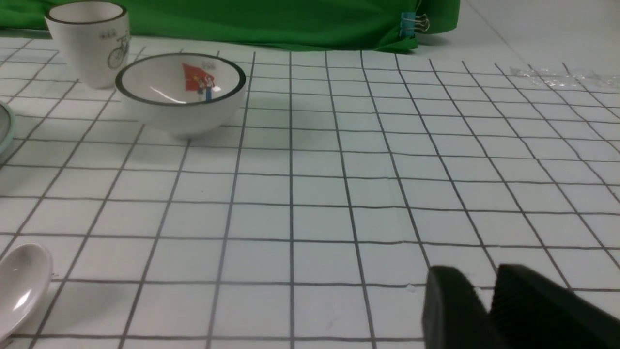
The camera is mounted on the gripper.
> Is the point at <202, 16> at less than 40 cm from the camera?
No
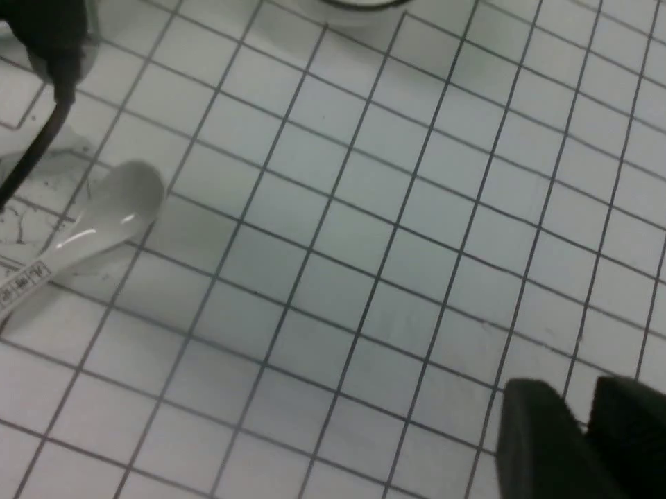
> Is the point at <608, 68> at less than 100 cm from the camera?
Yes
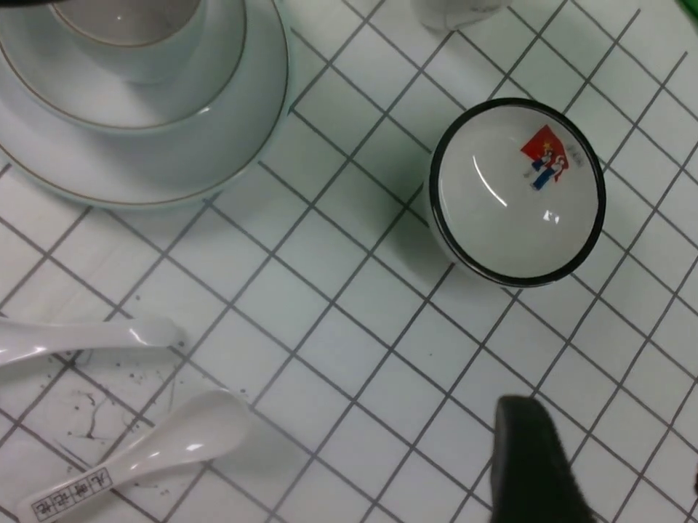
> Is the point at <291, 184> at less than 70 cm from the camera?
Yes
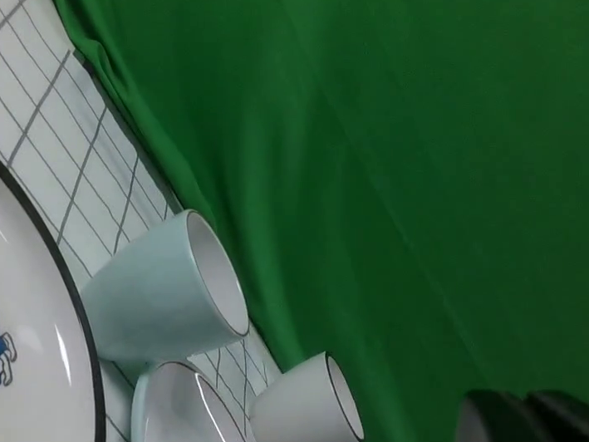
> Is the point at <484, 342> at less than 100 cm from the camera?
Yes
